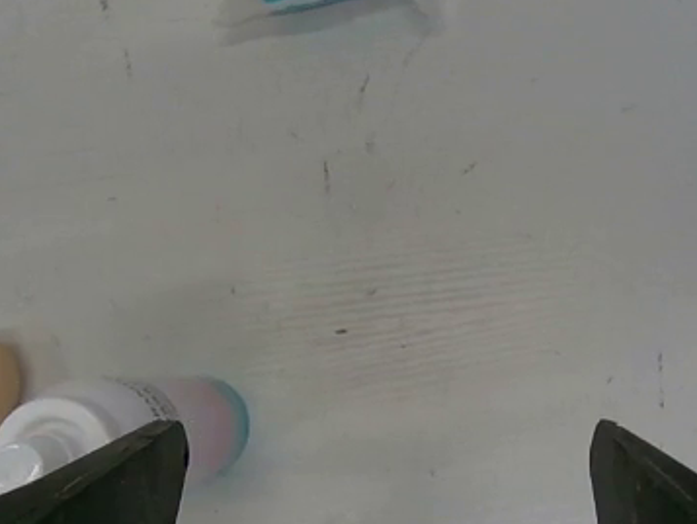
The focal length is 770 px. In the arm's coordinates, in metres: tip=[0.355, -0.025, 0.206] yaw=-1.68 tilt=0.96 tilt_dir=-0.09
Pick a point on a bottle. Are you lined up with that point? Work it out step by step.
Bottle: pixel (73, 421)
Spot straight below the gripper: (411, 423)
Error right in the image ≈ -0.086 m
Error up in the image ≈ 0.002 m
Image right, in the arm's axes = (cos(yaw), sin(yaw)) = (cos(-1.68), sin(-1.68)) = (-0.109, -0.994)
Image up, in the arm's axes = (-sin(yaw), cos(yaw)) = (0.994, -0.109)
Move = error right × image right + error up × image up = -0.086 × (-0.109, -0.994) + 0.002 × (0.994, -0.109) = (0.011, 0.085) m
Target = tip + move = (0.355, -0.025) + (0.011, 0.085) = (0.366, 0.060) m
Distance to move = √(0.011² + 0.085²) = 0.086 m
Lined up (within 0.02 m)? 0.086 ≥ 0.02, so no
